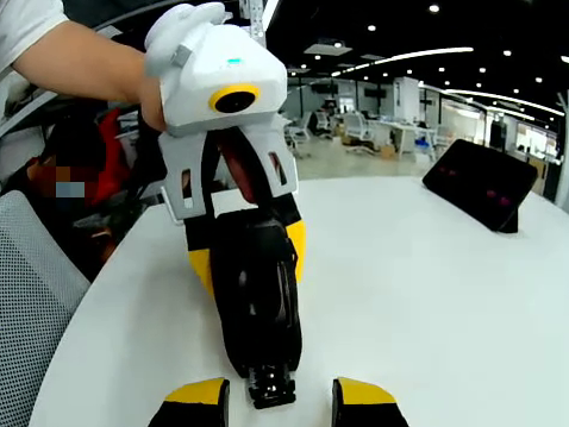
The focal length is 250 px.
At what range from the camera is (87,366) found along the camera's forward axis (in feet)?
0.42

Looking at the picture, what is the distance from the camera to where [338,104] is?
17.204ft

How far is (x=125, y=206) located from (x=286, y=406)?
3.647 ft

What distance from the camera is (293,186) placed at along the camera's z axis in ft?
0.62

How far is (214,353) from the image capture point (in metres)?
0.15

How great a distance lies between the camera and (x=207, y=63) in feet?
0.37

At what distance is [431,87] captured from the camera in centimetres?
446.9

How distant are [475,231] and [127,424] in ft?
1.48

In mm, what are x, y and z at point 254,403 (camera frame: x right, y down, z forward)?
(-17, 106, 112)

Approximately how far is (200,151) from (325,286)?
15.5cm

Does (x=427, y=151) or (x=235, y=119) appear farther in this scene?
(x=427, y=151)

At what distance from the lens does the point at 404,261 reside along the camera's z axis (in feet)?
0.80

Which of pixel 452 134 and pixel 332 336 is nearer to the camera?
pixel 332 336

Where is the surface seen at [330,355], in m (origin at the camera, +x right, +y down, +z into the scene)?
(0.032, 0.095, 0.149)

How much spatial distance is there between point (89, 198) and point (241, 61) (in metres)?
1.11

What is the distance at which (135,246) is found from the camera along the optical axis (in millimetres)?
318

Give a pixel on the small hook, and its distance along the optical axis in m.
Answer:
[273,389], 0.115 m

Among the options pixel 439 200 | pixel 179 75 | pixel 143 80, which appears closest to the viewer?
pixel 179 75
